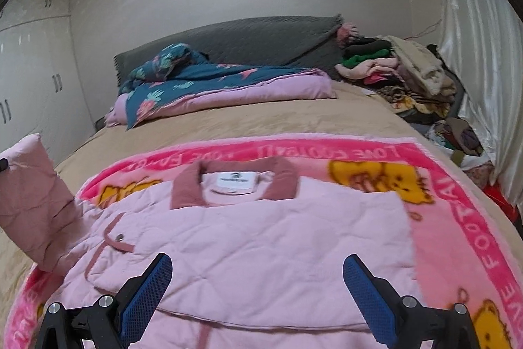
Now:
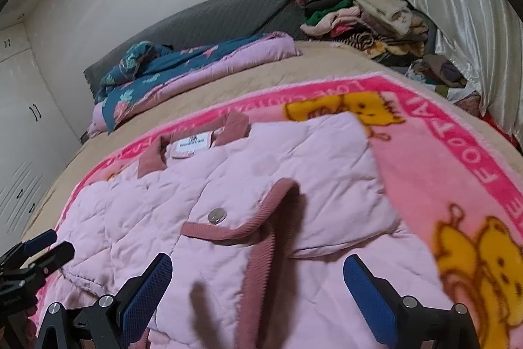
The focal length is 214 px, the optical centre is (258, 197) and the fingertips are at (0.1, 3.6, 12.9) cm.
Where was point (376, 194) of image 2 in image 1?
[412, 281]
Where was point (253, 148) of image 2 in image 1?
[313, 214]
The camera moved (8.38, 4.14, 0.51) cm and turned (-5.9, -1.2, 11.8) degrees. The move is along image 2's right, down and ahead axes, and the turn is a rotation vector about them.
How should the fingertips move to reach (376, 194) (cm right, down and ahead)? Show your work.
Same point in image 1: (412, 281)
Lens distortion: too large to triangulate
Depth by eye ≈ 17.6 cm
Right of the camera ≈ 10.9 cm
Down from the camera ≈ -0.2 cm
Offset = (right, down, depth) - fingertips = (10.9, -0.2, 17.6) - (0.1, 3.6, 12.9) = (10.8, -3.8, 4.7) cm
Would closing now pinch that exact spot? no
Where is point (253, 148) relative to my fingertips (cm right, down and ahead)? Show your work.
Same point in image 1: (313, 214)
Lens distortion: small
Without the rotation = (313, 214) rotated by (5.9, 1.2, -11.8) degrees = (318, 180)
Disparity in x = 318 - 253 = 65 px
Pixels from centre = 318 - 258 = 60 px
Depth = (focal length * move right - pixels from centre * move ahead) / disparity = (214 * 8.38 - 60 * 0.51) / 65 = (1793.32 - 30.6) / 65 = 1762.72 / 65 = 27.1 cm
Right of the camera = (x - centre x) * depth / focal length = (253 - 258) * 27.1 / 214 = -0.6 cm
Down from the camera = (y - centre y) * depth / focal length = (148 - 197) * 27.1 / 214 = -6.2 cm
Offset = (right, down, depth) - fingertips = (-0.6, -6.2, 27.1) - (0.1, 3.6, 12.9) = (-0.7, -9.8, 14.2) cm
Would closing now pinch that exact spot? no
